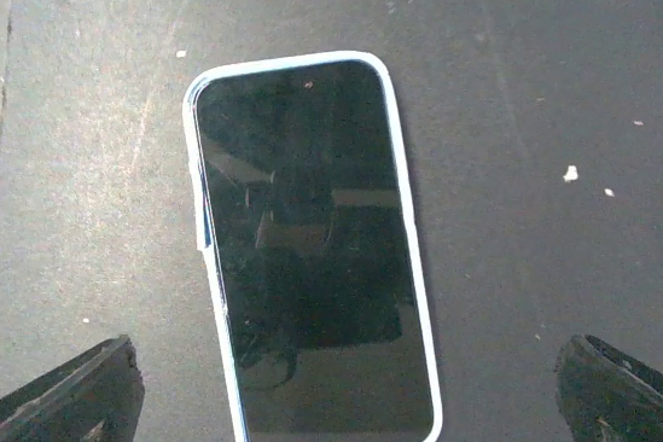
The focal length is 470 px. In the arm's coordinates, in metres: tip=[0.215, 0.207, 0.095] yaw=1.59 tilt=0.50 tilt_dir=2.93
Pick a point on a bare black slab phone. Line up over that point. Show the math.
Bare black slab phone: pixel (309, 244)
Spot straight below the gripper: (321, 296)
Gap right in the image ~ -0.005 m
Gap up in the image ~ 0.019 m
Image right, in the arm's axes = (cos(yaw), sin(yaw)) = (cos(1.59), sin(1.59)) = (-0.019, 1.000)
Image up, in the arm's axes = (-sin(yaw), cos(yaw)) = (-1.000, -0.019)
Move = gap right * image right + gap up * image up = -0.005 * (-0.019, 1.000) + 0.019 * (-1.000, -0.019) = (-0.019, -0.005) m
Target = tip + move = (0.215, 0.207) + (-0.019, -0.005) = (0.196, 0.202) m
Distance to move = sqrt((-0.019)**2 + (-0.005)**2) = 0.01965 m
Lined up before the move (within 0.02 m)? 0.01965 < 0.02, so yes
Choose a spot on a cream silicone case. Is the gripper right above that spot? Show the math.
Cream silicone case: pixel (204, 233)
Spot straight below the gripper: (321, 296)
Gap right in the image ~ -0.043 m
Gap up in the image ~ 0.024 m
Image right, in the arm's axes = (cos(yaw), sin(yaw)) = (cos(1.59), sin(1.59)) = (-0.019, 1.000)
Image up, in the arm's axes = (-sin(yaw), cos(yaw)) = (-1.000, -0.019)
Move = gap right * image right + gap up * image up = -0.043 * (-0.019, 1.000) + 0.024 * (-1.000, -0.019) = (-0.023, -0.043) m
Target = tip + move = (0.215, 0.207) + (-0.023, -0.043) = (0.192, 0.164) m
Distance to move = sqrt((-0.023)**2 + (-0.043)**2) = 0.049 m
Lined up (within 0.02 m)? 0.049 >= 0.02, so no
